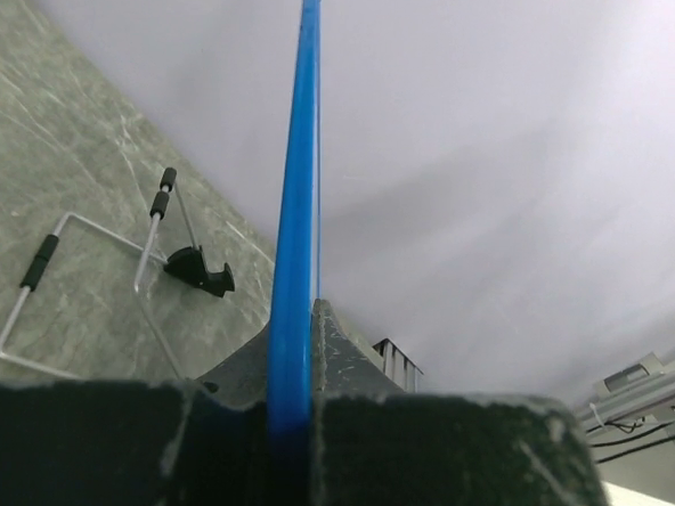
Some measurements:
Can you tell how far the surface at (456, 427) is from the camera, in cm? 3.3
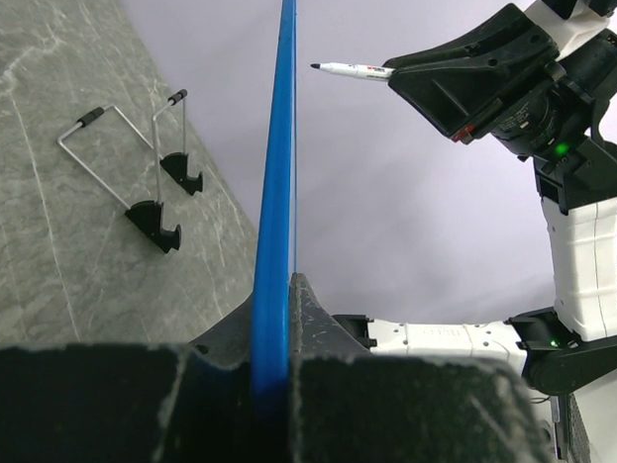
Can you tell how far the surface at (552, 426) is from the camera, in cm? 60.2
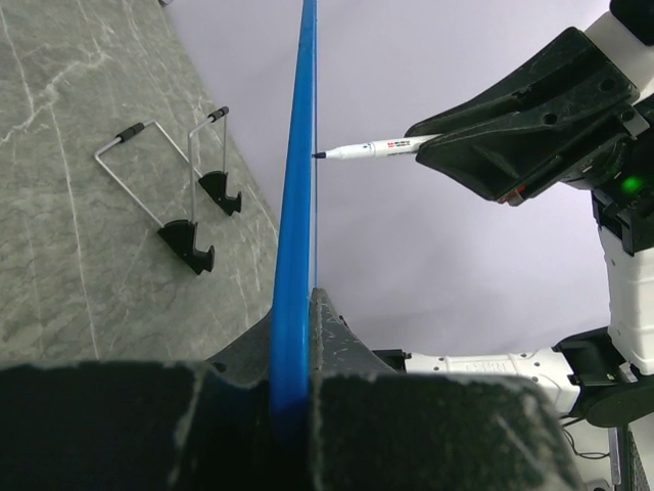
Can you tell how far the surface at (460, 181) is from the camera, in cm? 26.3
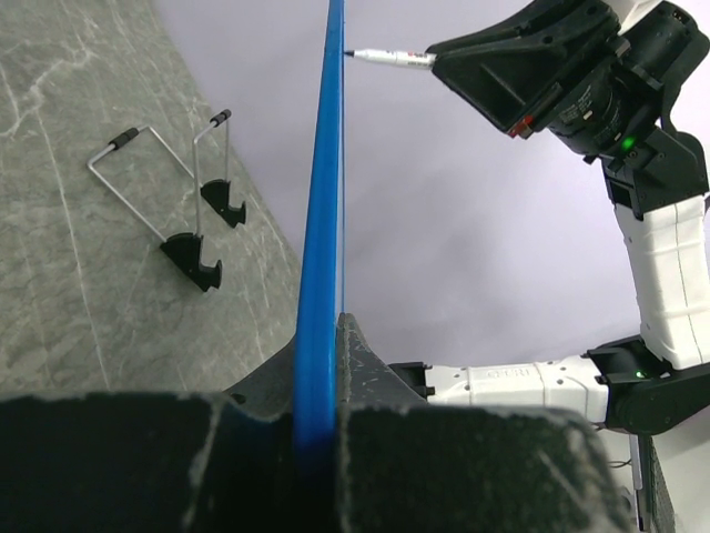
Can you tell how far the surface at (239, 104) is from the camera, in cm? 77.6
